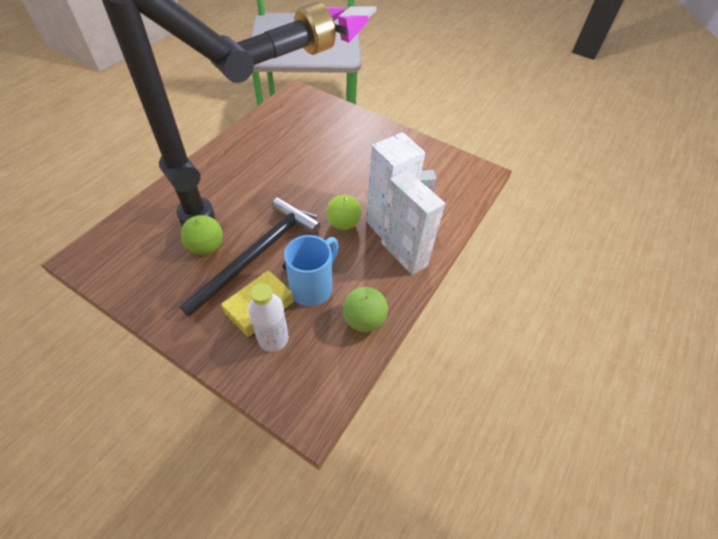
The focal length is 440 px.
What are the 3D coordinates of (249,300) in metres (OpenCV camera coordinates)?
(-0.188, 0.053, 0.754)

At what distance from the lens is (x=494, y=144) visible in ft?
7.094

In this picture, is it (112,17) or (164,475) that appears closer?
(112,17)

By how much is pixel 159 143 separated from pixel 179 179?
71 mm

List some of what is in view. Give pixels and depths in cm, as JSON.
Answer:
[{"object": "bottle", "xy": [267, 318], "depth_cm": 65.8}, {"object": "box", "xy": [411, 221], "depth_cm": 75.5}, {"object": "mug", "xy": [310, 258], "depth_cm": 80.3}, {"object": "hammer", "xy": [251, 253], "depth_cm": 83.1}]

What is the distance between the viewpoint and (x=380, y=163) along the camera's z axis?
76.6cm

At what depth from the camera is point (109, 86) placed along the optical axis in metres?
2.312

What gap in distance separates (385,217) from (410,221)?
79 millimetres

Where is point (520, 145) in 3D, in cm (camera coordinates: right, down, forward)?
(79.7, -61.1, 216.6)

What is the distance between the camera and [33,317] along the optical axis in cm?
151.5

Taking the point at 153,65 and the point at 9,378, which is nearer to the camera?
the point at 153,65

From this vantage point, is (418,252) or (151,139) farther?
(151,139)

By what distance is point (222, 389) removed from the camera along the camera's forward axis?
70.1cm

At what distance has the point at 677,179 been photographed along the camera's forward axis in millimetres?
2065

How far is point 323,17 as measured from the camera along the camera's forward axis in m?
0.746

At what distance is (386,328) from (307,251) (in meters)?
0.196

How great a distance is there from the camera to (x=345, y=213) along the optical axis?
856 millimetres

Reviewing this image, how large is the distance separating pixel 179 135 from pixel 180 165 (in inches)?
2.17
